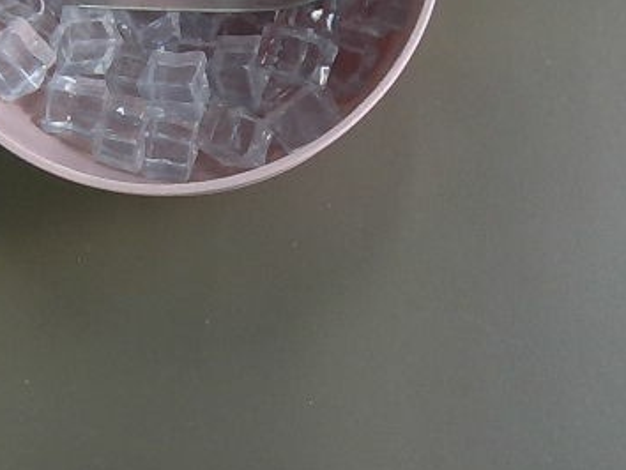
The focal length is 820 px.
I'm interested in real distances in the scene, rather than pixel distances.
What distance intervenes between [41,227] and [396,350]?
17.0 cm

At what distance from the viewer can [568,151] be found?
14.78 inches

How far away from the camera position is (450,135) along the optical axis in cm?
37.7

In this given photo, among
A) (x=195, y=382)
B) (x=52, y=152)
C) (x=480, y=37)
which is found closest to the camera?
(x=52, y=152)

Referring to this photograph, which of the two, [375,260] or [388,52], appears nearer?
[388,52]

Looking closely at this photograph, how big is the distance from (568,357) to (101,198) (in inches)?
8.65

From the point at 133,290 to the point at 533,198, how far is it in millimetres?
185

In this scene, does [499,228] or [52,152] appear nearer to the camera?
[52,152]

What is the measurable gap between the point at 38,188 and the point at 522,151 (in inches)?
8.80

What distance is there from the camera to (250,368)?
0.362 m

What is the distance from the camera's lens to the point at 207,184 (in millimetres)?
282

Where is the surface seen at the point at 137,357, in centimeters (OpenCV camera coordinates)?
(-7.8, 5.4, 36.3)

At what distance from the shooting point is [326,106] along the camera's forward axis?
31.4 cm

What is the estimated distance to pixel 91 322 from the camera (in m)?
0.365

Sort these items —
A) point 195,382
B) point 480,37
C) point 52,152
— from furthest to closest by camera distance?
1. point 480,37
2. point 195,382
3. point 52,152

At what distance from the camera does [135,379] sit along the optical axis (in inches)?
14.22

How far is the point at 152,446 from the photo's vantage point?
1.171 feet

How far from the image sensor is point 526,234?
0.370 meters

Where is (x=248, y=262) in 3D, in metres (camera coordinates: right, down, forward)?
(-0.029, 0.012, 0.369)

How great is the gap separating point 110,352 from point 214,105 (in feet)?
0.399

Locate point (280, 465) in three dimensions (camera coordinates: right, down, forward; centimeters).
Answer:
(-1.4, 9.9, 35.5)

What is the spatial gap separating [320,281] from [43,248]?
0.127m

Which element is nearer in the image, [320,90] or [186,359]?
[320,90]
